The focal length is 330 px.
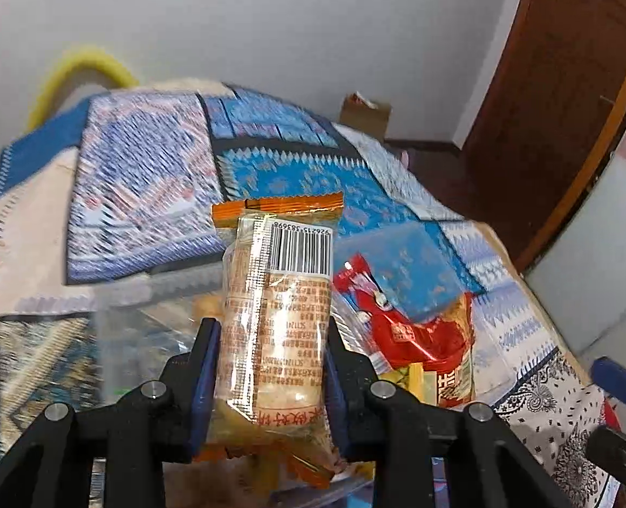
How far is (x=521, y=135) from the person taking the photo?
157.9 centimetres

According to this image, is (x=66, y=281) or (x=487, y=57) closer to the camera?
(x=66, y=281)

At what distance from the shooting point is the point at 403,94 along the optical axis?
1576 mm

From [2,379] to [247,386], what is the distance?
25.0cm

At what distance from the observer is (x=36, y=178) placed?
0.29 metres

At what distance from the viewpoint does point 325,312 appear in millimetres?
107

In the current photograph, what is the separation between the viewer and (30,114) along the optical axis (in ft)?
2.63

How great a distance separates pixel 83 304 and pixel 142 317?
59mm

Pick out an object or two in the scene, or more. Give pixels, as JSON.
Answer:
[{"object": "wooden door", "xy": [566, 73]}]

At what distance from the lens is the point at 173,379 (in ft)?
0.25

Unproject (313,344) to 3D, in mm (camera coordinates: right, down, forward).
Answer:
(1, 28, 101)

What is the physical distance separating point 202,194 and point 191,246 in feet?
0.23

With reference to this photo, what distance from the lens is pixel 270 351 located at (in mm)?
97

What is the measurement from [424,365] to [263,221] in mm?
134

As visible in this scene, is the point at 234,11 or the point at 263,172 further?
the point at 234,11

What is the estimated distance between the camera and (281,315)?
10.2 centimetres

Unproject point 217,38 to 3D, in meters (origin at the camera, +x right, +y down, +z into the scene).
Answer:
(-0.326, -0.786, 0.987)

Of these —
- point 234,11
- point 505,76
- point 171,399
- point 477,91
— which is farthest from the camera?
point 477,91
